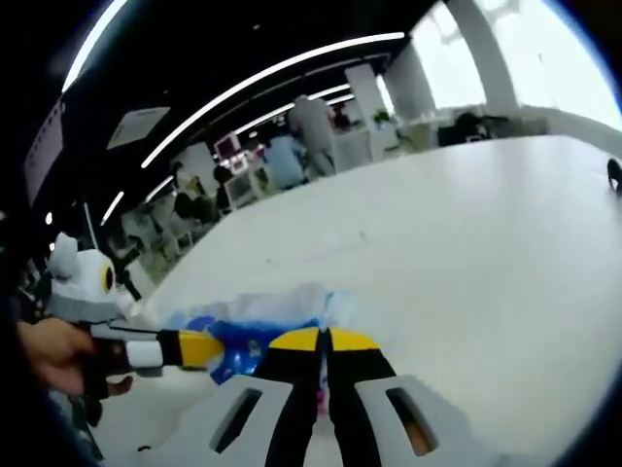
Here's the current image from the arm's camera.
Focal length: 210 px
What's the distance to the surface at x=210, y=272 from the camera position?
That's 0.49 m.
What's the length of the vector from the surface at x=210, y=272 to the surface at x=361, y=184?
Somewhere around 0.53 m.
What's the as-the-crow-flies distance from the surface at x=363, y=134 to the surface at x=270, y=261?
Straight line: 1.56 m.
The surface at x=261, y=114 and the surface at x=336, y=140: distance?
The distance is about 4.10 m.
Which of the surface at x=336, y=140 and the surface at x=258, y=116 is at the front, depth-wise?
The surface at x=336, y=140 is closer.
